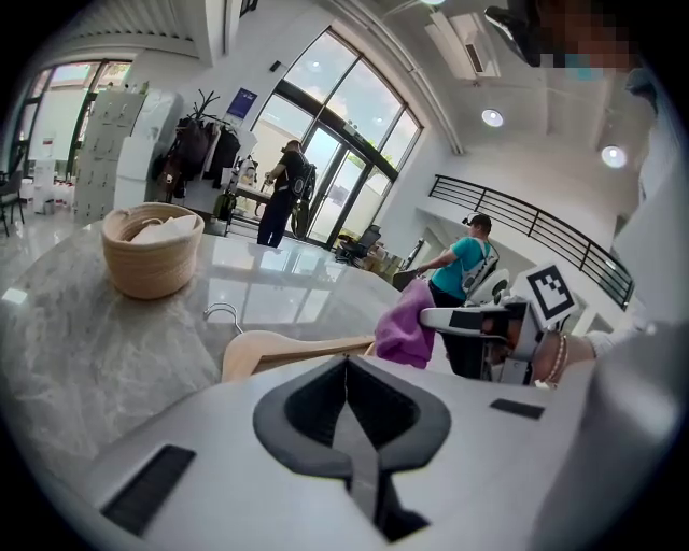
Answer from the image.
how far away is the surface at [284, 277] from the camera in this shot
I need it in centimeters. ~40.8 cm
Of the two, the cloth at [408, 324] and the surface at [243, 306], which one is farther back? The surface at [243, 306]
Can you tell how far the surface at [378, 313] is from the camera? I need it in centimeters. ~48.6 cm
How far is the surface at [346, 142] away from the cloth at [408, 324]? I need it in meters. ~3.855 m
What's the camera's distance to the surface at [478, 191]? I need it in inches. ~129.7 in
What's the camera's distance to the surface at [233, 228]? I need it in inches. ~86.0 in
